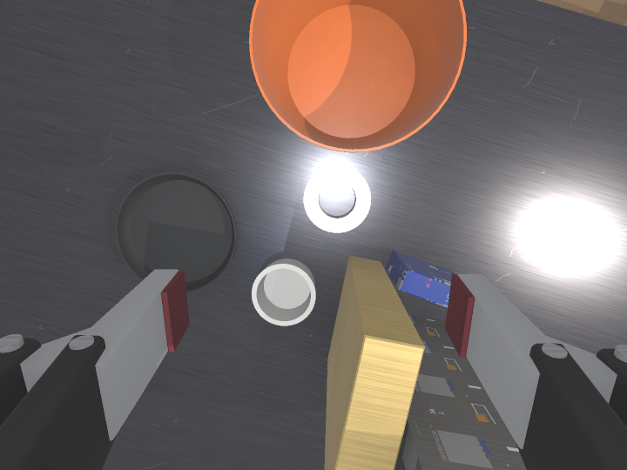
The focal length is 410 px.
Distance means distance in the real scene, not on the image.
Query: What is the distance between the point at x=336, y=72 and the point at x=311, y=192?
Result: 10cm
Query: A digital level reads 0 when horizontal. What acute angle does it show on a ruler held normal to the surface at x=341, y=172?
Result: 90 degrees
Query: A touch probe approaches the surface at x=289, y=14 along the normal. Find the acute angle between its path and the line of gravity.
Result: 77 degrees
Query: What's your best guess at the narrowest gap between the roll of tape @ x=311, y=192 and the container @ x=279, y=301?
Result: 4cm
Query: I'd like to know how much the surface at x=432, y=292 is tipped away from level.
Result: 0 degrees
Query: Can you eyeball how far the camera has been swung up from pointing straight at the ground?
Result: 9 degrees
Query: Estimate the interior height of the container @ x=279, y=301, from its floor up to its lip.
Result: 3cm
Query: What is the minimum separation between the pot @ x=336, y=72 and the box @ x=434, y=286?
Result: 9cm
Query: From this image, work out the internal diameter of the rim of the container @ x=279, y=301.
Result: 5cm
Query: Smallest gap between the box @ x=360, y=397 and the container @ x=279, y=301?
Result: 2cm
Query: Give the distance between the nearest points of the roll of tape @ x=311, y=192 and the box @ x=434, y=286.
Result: 4cm
